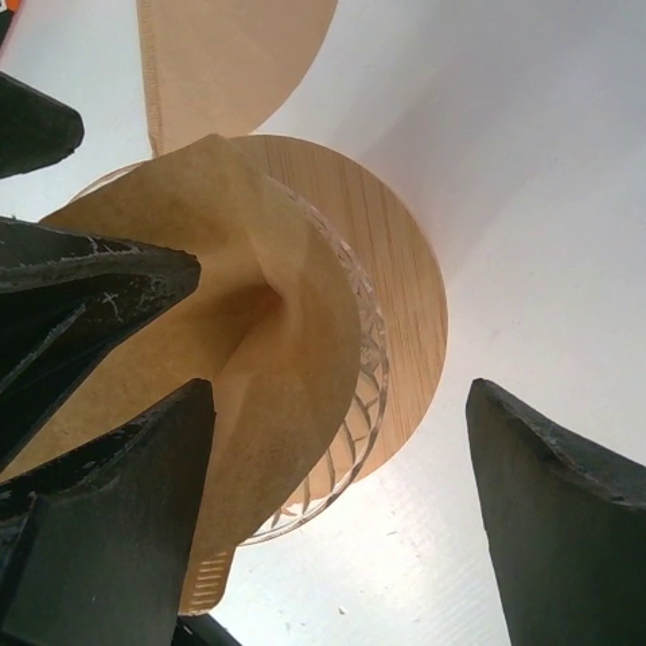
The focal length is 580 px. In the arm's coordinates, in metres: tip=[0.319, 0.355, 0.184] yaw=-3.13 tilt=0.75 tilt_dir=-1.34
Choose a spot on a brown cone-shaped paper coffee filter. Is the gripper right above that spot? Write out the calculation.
Brown cone-shaped paper coffee filter: at (229, 50)
Spot straight below the gripper: (340, 388)
Error right in the image ≈ -0.098 m
Error up in the image ≈ 0.136 m
Image right, in the arm's axes = (cos(yaw), sin(yaw)) = (cos(-3.13), sin(-3.13)) = (-1.000, -0.012)
Image up, in the arm's axes = (-sin(yaw), cos(yaw)) = (0.012, -1.000)
Move = error right × image right + error up × image up = -0.098 × (-1.000, -0.012) + 0.136 × (0.012, -1.000) = (0.100, -0.135) m
Target = tip + move = (0.319, 0.355) + (0.100, -0.135) = (0.419, 0.220) m
Distance to move = √(0.100² + (-0.135)²) = 0.168 m
Lined up (within 0.02 m)? 0.168 ≥ 0.02, so no
